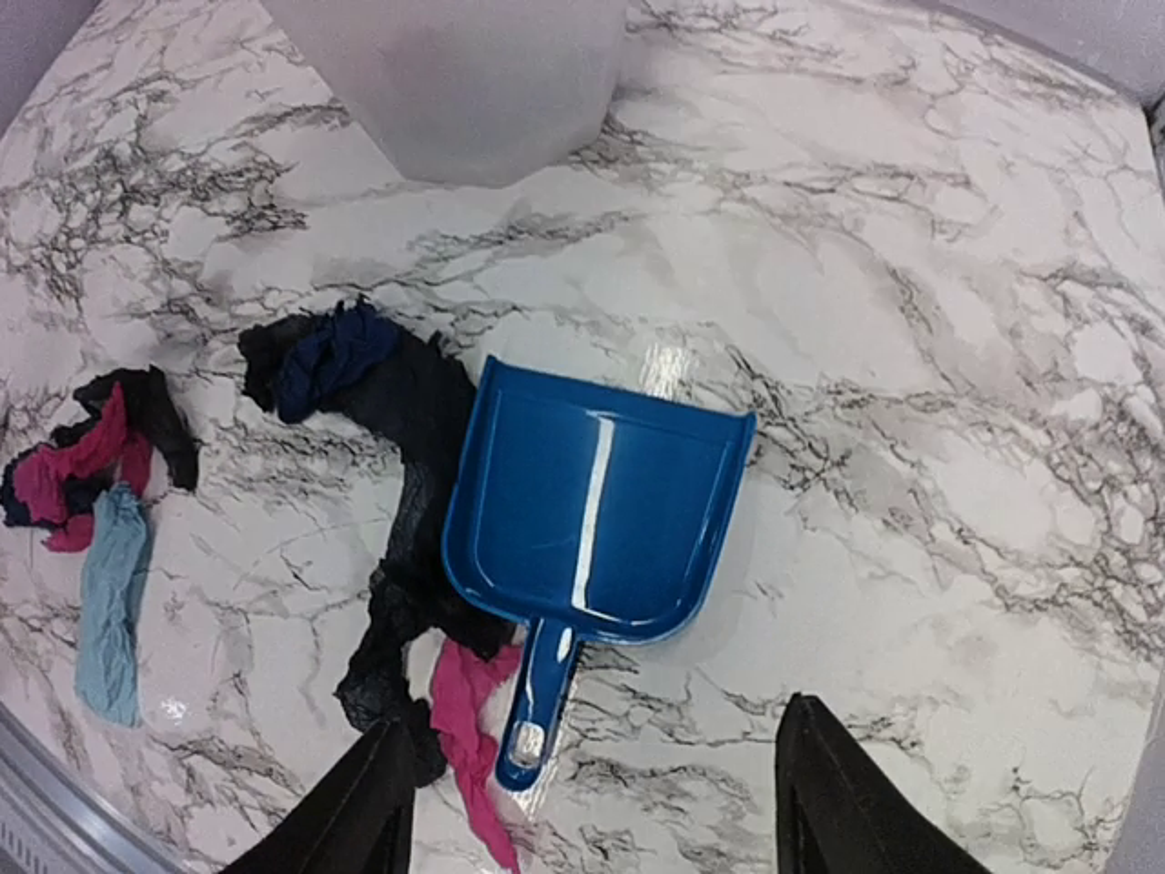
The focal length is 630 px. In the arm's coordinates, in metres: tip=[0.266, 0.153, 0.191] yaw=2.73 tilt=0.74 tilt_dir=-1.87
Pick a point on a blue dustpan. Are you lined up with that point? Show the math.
Blue dustpan: pixel (596, 492)
Spot straight below the gripper: (613, 664)
Gap right in the picture ≈ -0.006 m
Gap up in the picture ≈ 0.078 m
Picture right, in the arm's axes = (cos(yaw), sin(yaw)) = (cos(2.73), sin(2.73)) = (-0.916, 0.400)
Picture up, in the arm's axes = (-sin(yaw), cos(yaw)) = (-0.400, -0.916)
Move = gap right × picture right + gap up × picture up = -0.006 × (-0.916, 0.400) + 0.078 × (-0.400, -0.916) = (-0.026, -0.074) m
Target = tip + move = (0.266, 0.153) + (-0.026, -0.074) = (0.240, 0.079) m
Distance to move = √((-0.026)² + (-0.074)²) = 0.078 m
Lined up (within 0.02 m)? 0.078 ≥ 0.02, so no
